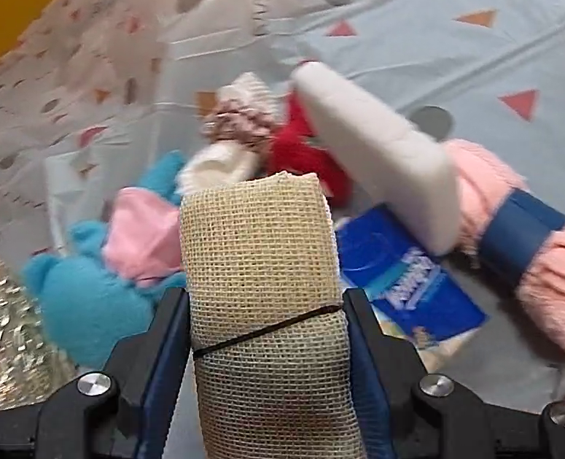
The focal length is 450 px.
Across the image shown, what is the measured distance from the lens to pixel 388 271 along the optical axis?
178 millimetres

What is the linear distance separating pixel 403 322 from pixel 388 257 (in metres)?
0.028

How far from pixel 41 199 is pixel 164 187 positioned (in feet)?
0.613

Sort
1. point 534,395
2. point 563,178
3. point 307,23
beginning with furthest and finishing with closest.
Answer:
point 307,23, point 563,178, point 534,395

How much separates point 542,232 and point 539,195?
0.181ft

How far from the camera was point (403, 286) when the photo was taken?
17.5 cm

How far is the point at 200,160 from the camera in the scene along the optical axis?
264mm

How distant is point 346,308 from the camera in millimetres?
114

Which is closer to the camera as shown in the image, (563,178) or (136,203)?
(563,178)

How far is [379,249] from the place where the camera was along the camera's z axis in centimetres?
18.2

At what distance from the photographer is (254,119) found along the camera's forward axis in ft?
0.906

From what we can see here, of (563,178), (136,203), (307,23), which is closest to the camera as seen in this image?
(563,178)

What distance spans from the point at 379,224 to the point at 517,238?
6.0cm

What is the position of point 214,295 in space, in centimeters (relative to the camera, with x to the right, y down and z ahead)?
(-1.8, 1.8, 11.7)

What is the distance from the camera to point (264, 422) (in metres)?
0.111

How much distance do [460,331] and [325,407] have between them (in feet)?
0.279

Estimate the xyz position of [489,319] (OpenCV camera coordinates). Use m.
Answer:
(0.095, 0.044, 0.189)

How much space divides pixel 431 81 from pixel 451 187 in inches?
5.90

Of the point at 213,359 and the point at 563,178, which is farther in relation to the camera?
the point at 563,178

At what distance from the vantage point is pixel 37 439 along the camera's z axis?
0.062 meters

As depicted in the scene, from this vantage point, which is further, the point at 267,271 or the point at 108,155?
the point at 108,155

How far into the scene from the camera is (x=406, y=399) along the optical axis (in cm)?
7.8

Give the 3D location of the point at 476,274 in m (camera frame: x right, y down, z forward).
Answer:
(0.094, 0.023, 0.203)
